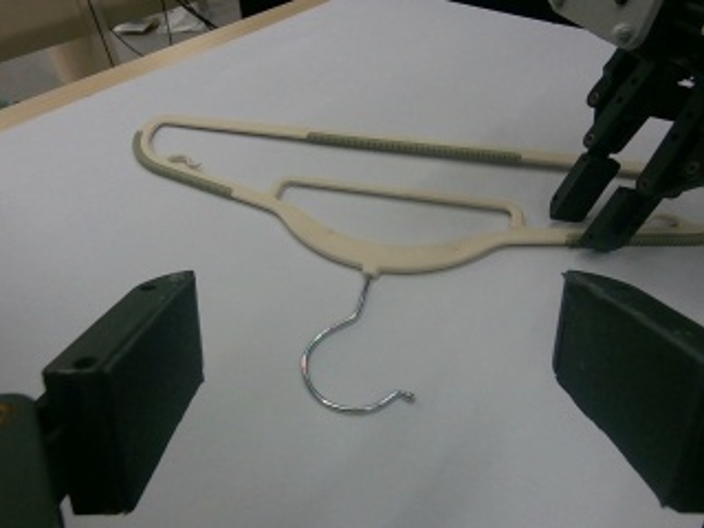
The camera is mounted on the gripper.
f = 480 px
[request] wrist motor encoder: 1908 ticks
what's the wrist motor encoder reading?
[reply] 1908 ticks
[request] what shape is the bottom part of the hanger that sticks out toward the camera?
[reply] it's curved like a hook or a question mark.
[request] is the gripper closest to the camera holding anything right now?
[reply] no, its jaws are open with nothing gripped between them.
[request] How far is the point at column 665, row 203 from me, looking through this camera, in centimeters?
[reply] 29.2 cm.
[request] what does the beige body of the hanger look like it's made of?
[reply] it looks like it's made of plastic.
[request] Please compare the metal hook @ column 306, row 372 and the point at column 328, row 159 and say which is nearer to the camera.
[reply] The metal hook @ column 306, row 372.
